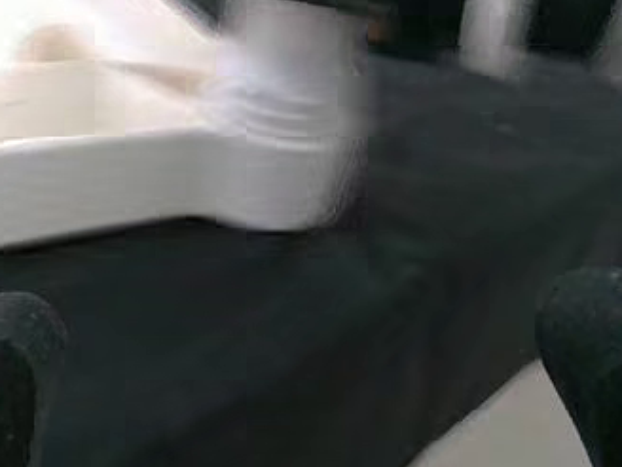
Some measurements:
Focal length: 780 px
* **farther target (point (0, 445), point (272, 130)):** point (272, 130)
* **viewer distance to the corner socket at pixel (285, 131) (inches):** 8.9
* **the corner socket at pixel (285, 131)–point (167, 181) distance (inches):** 1.5
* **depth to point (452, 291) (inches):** 10.5
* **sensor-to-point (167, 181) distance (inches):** 9.1
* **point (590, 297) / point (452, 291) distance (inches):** 6.9
